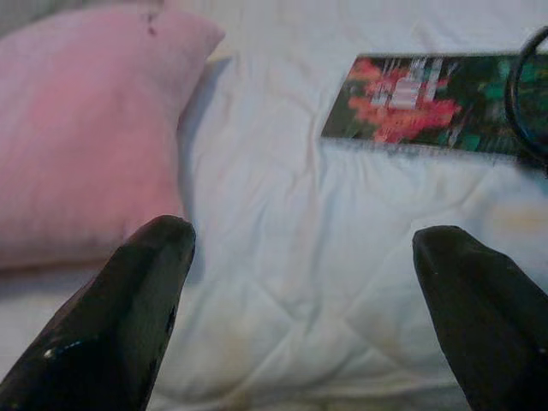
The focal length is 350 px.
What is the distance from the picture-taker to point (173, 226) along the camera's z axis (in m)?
0.095

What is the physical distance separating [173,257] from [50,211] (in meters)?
0.219

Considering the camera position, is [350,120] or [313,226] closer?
[313,226]

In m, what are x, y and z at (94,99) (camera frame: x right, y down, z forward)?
(-0.145, -0.085, 0.276)

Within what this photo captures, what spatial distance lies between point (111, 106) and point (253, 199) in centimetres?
13.8

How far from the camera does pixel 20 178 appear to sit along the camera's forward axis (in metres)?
0.252

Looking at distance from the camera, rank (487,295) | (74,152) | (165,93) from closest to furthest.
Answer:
(487,295) < (74,152) < (165,93)

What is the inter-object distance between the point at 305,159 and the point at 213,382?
21.2 centimetres

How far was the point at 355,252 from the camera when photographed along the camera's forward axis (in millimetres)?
281

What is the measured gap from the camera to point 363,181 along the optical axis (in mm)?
311

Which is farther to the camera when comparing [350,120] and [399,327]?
[350,120]

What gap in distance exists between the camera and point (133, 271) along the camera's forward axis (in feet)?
0.228

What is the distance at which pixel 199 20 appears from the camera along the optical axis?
41.9 centimetres

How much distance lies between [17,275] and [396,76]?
43.4cm

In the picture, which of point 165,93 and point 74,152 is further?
point 165,93

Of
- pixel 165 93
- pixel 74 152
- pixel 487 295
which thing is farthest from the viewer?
pixel 165 93

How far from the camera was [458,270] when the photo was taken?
78mm

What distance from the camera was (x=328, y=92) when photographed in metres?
0.421

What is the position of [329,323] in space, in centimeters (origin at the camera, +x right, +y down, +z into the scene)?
(3.9, 9.0, 27.3)

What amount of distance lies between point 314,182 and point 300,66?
238 millimetres

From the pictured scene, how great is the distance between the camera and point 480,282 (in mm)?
70

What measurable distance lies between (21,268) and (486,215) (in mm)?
397

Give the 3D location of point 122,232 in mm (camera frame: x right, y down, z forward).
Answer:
(-116, 19, 260)
